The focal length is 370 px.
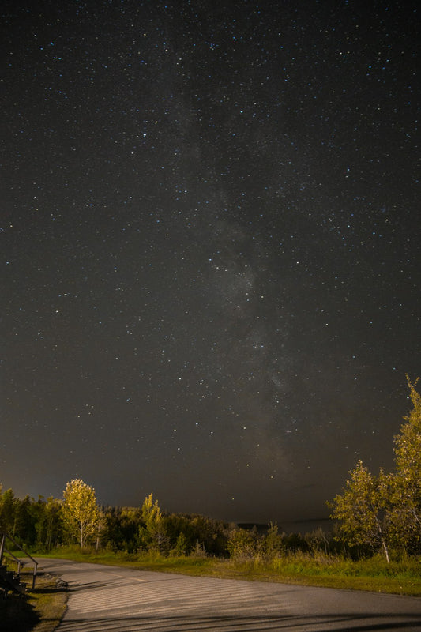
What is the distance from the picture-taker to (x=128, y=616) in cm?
790

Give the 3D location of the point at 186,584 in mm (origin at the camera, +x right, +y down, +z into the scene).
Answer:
(-792, 8968, 12492)

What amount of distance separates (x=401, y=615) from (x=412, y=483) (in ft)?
35.5

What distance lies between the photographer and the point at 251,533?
58906mm

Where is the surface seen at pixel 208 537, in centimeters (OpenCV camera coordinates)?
(-47, 4393, 7406)

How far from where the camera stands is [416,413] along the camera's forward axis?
1666 cm

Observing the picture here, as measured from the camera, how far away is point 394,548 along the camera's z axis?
51.3ft

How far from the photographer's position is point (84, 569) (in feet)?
71.4

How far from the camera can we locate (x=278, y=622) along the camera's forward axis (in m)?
6.37

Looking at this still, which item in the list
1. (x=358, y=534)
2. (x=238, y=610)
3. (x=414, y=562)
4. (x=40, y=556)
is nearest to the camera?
(x=238, y=610)

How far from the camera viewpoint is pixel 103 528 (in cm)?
4034

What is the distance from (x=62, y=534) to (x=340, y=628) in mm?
62293

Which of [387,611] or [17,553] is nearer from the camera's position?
[387,611]

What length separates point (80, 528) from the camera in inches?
1535

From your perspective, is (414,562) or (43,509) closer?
(414,562)

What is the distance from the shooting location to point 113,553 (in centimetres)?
3400

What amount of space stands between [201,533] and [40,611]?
71.4 m

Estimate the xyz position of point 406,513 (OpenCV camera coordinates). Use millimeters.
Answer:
(7912, 7991, 15086)

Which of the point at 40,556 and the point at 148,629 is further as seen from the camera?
the point at 40,556

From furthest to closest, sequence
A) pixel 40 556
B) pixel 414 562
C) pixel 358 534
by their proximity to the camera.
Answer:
1. pixel 40 556
2. pixel 358 534
3. pixel 414 562

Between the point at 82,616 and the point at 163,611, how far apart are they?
7.05 ft

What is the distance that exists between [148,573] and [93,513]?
2470cm

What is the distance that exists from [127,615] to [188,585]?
478 centimetres
